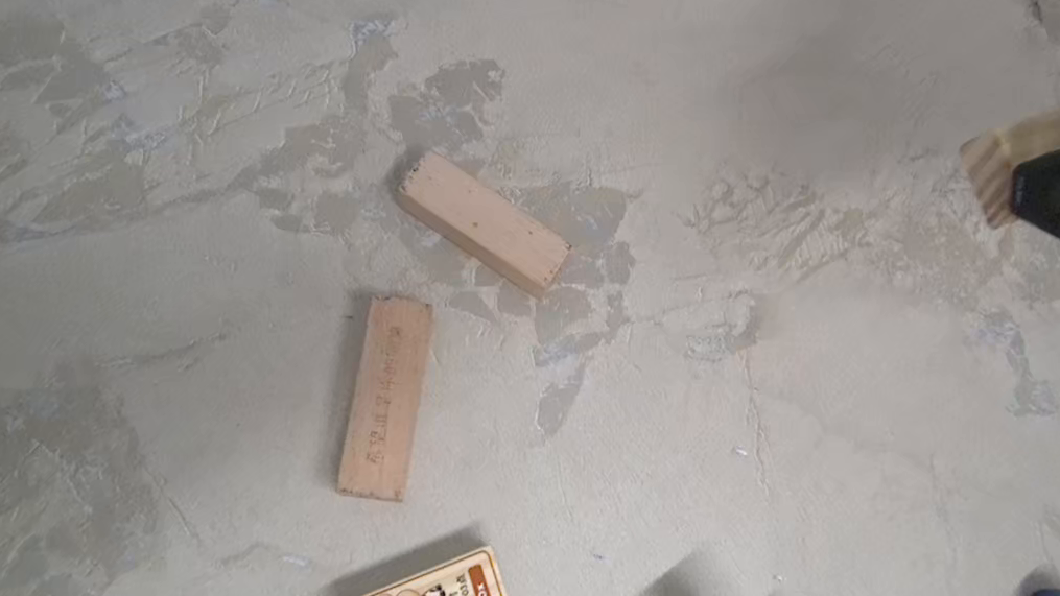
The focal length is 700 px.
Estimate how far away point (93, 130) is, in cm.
29.5
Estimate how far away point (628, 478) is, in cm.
30.4
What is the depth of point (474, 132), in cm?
33.2
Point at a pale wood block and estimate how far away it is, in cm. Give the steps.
Pixel: (443, 193)
Edges: (407, 172), (558, 274)
Apparent size = sqrt((558 - 407)**2 + (274 - 172)**2) = 182 px
Real size ~ 7.6 cm
Distance from the camera = focal length * real size / apparent size = 700 * 7.6 / 182 = 29.2 cm
